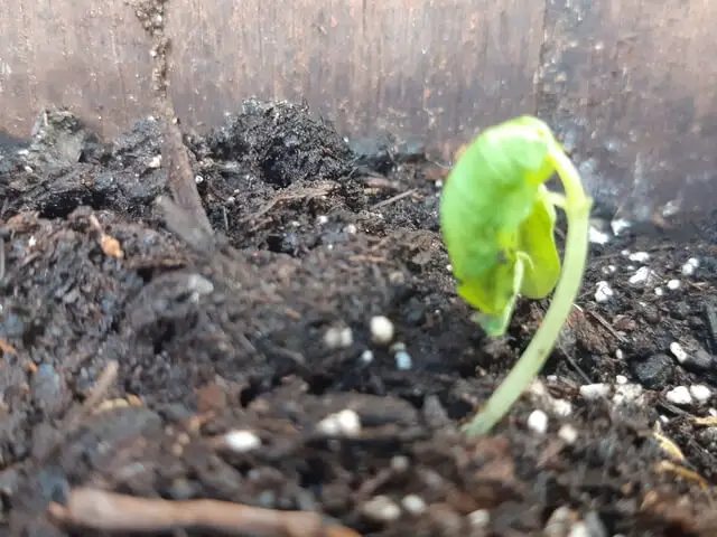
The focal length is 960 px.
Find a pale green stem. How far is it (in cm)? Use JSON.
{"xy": [556, 307], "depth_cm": 12.7}
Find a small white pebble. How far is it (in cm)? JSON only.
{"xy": [341, 424], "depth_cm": 11.9}
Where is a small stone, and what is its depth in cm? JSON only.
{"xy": [653, 370], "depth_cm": 16.7}
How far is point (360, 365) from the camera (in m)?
0.131
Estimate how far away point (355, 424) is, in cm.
12.0
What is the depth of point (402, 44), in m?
0.228
